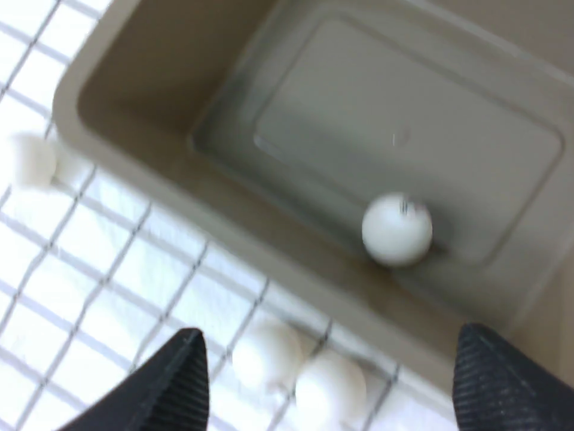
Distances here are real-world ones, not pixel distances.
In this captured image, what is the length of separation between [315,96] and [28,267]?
0.752 feet

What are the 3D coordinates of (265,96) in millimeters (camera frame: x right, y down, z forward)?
(-14, -79, 360)

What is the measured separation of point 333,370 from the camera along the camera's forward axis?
32.7 centimetres

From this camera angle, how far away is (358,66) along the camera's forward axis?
0.353 meters

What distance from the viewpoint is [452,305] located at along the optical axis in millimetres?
317

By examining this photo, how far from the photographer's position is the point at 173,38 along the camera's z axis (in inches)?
11.95

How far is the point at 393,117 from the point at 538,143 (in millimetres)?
88

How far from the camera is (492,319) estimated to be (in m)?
0.312

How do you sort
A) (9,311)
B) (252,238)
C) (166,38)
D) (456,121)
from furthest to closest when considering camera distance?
1. (9,311)
2. (456,121)
3. (166,38)
4. (252,238)

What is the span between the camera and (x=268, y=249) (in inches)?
10.25

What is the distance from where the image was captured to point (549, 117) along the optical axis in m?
0.324

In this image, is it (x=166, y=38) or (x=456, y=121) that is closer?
(x=166, y=38)

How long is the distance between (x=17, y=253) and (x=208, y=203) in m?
0.188

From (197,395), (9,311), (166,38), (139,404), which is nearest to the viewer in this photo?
(139,404)

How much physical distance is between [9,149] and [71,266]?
96mm

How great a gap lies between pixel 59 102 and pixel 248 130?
0.383 ft

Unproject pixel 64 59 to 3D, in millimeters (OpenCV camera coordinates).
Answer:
(-162, -114, 410)

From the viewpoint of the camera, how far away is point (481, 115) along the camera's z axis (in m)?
0.333

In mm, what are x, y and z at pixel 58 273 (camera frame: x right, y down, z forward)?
(-156, 40, 379)

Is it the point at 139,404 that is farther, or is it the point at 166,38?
the point at 166,38

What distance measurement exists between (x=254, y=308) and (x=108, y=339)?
0.100 metres

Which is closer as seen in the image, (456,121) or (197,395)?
(197,395)

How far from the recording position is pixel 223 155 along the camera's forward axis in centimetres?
35.5
